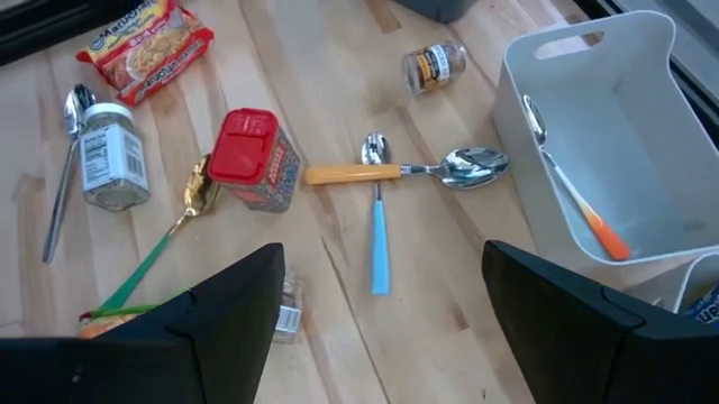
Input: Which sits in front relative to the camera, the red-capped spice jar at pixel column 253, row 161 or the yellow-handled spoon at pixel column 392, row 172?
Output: red-capped spice jar
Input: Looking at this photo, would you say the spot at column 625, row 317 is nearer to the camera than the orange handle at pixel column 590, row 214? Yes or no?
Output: Yes.
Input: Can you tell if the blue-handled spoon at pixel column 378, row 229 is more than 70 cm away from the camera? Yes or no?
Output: No.
